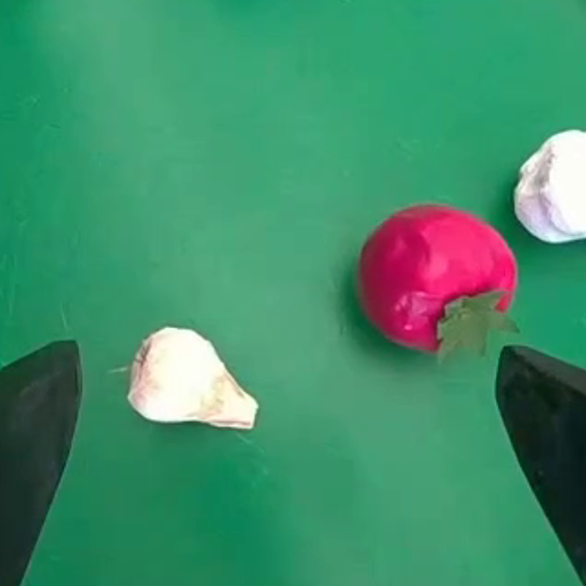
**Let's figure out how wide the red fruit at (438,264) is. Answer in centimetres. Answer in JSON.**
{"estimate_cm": 6.6}

